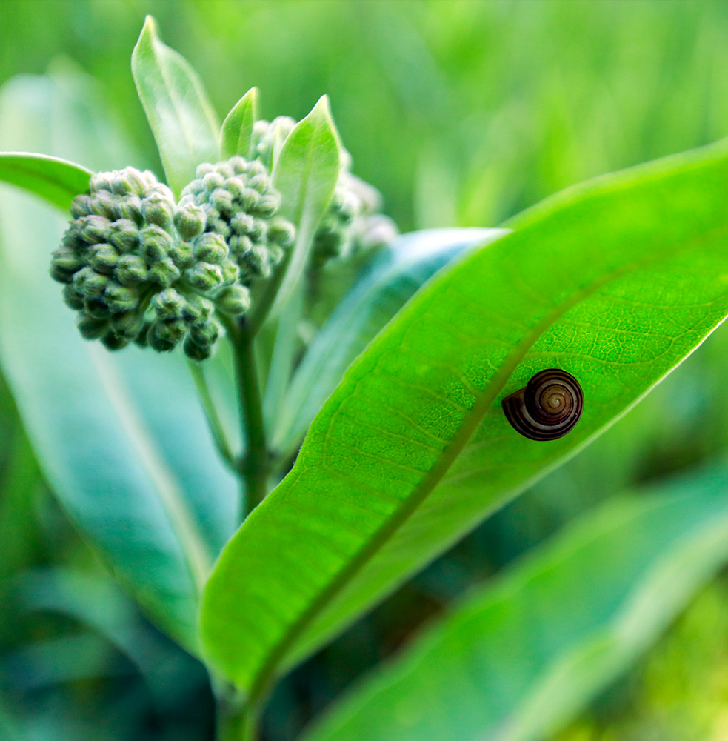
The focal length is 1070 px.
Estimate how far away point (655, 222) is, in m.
0.211
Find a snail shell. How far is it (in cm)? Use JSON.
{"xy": [545, 405], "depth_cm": 24.5}
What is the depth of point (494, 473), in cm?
27.2
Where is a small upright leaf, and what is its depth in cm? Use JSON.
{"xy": [306, 184], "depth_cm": 26.7}
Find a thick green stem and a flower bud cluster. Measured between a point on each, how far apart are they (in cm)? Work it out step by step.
Thick green stem: at (250, 415), depth ≈ 28.5 cm
Flower bud cluster: at (147, 267), depth ≈ 25.8 cm
Gap in the image plane ≈ 4.3 cm
Depth gap = 28.5 − 25.8 = 2.7 cm
Total distance = √(gap in the image plane² + depth gap²) = √(4.3² + 2.7²) = 5.1 cm
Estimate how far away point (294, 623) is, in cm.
30.4
